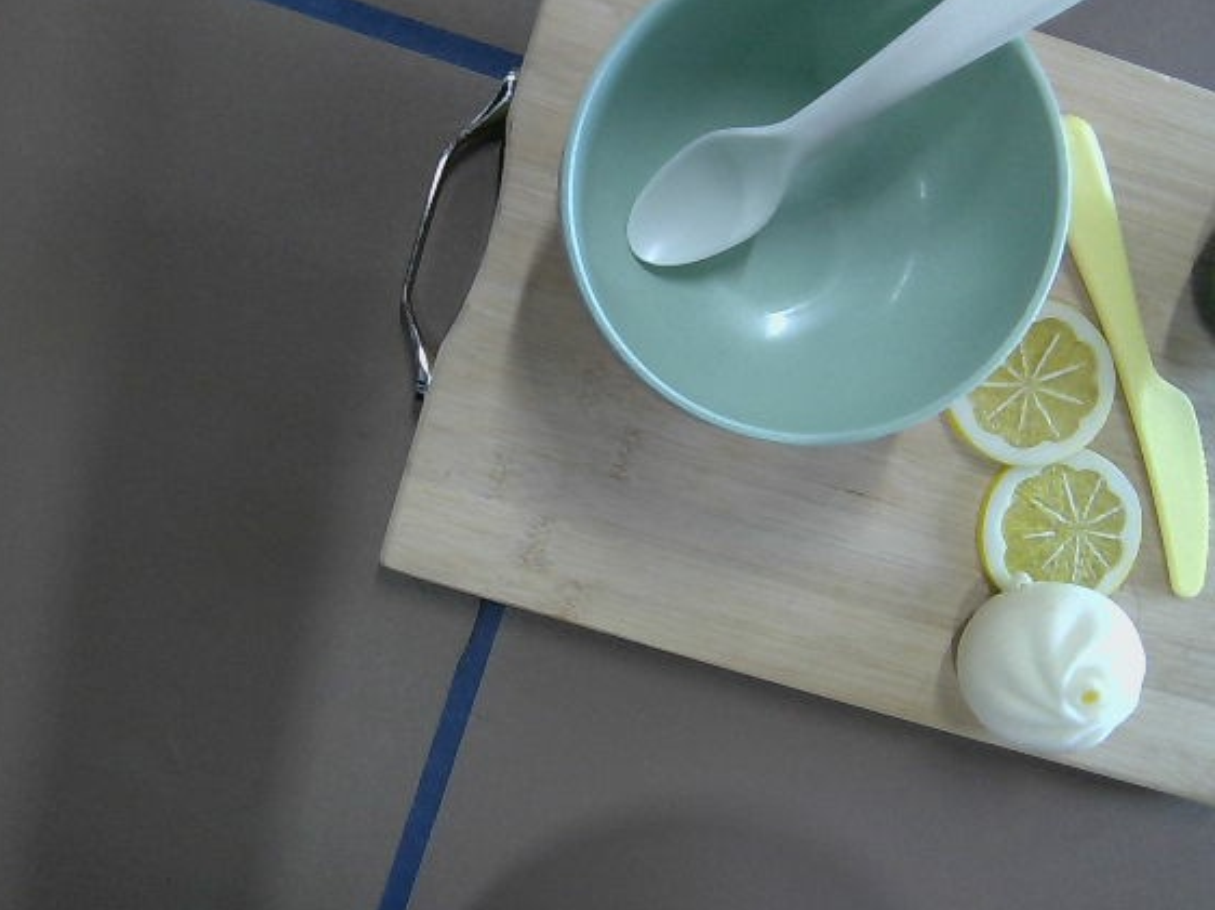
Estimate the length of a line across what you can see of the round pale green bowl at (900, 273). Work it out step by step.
Physical size ~ 13.6 cm
Opposite edges: (635, 19), (994, 366)
Size in pixels = sqrt((994 - 635)**2 + (366 - 19)**2) = 499 px
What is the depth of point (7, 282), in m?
0.344
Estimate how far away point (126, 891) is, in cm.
36.2
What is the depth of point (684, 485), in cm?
34.8
